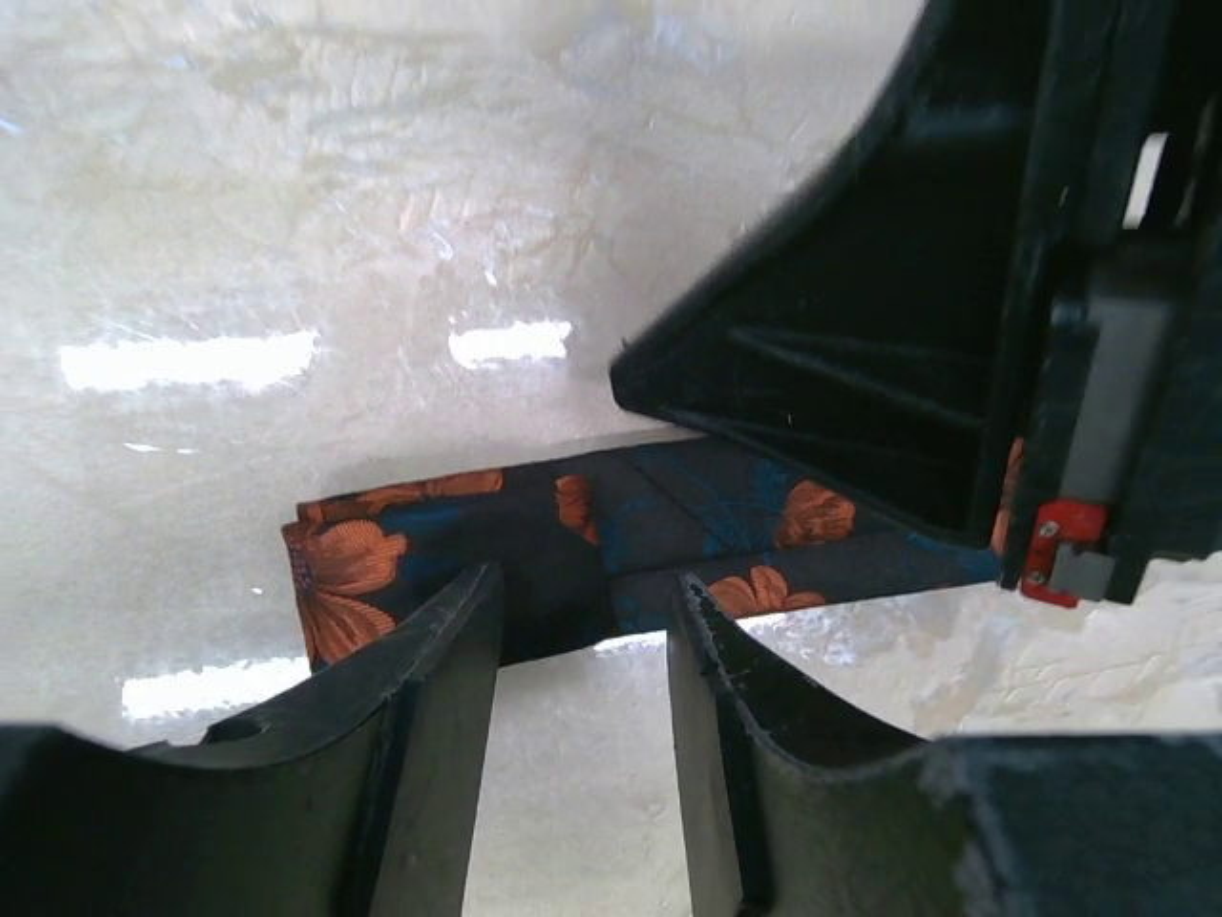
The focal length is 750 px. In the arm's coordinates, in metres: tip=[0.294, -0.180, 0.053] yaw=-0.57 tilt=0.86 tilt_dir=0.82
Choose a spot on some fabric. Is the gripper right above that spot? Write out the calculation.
Fabric: at (596, 533)
Going straight down, the gripper lands at: (567, 572)
Error right in the image ≈ 0.008 m
Error up in the image ≈ 0.008 m
Image right, in the arm's axes = (cos(yaw), sin(yaw)) = (cos(-0.57), sin(-0.57)) = (0.842, -0.540)
Image up, in the arm's axes = (-sin(yaw), cos(yaw)) = (0.540, 0.842)
Move = error right × image right + error up × image up = 0.008 × (0.842, -0.540) + 0.008 × (0.540, 0.842) = (0.011, 0.002) m
Target = tip + move = (0.294, -0.180) + (0.011, 0.002) = (0.305, -0.178) m
Distance to move = √(0.011² + 0.002²) = 0.011 m
Lined up (within 0.02 m)? 0.011 < 0.02, so yes
